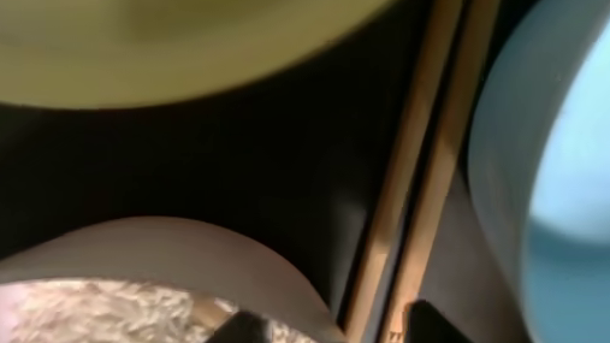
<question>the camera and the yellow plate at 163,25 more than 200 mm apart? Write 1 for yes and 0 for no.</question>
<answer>0</answer>
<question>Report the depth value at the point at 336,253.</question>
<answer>~118 mm</answer>
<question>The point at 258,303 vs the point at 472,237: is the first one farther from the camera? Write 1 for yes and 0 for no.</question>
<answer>0</answer>
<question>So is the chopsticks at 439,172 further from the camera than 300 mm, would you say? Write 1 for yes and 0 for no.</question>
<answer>0</answer>
